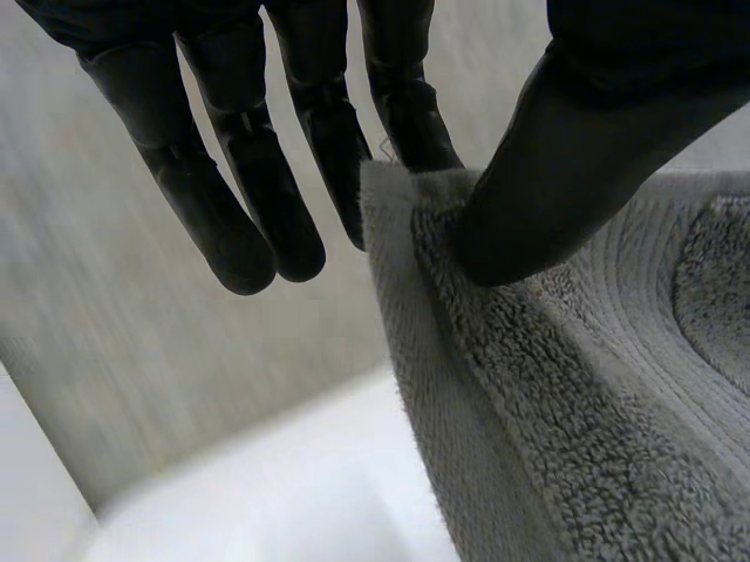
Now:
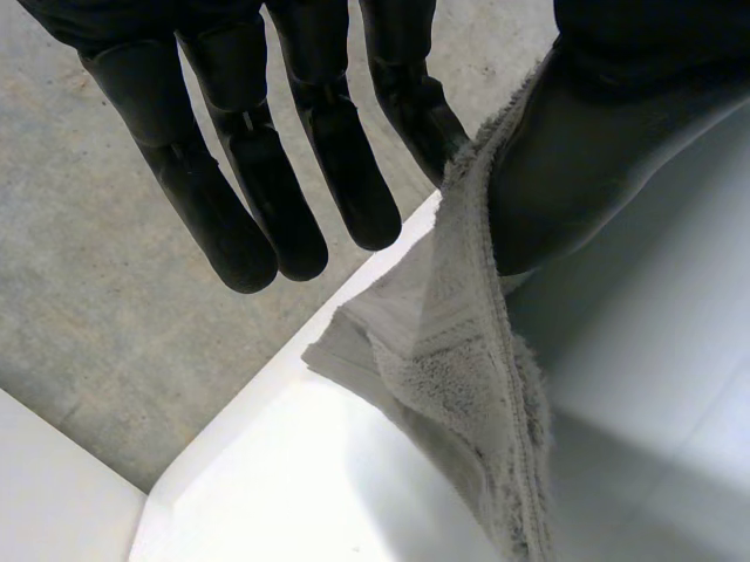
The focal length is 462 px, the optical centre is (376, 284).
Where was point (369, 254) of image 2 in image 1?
hidden
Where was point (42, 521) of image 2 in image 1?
out of view
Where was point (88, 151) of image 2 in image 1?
hidden
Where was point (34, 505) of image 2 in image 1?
out of view
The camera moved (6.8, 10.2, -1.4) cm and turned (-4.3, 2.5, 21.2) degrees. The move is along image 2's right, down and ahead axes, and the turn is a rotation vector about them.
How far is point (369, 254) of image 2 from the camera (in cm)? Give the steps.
Match in image 1: hidden, so can't triangulate
Estimated depth ≈ 67.2 cm
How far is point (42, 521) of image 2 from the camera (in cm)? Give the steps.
Match in image 1: out of view, so can't triangulate
Estimated depth ≈ 41.4 cm
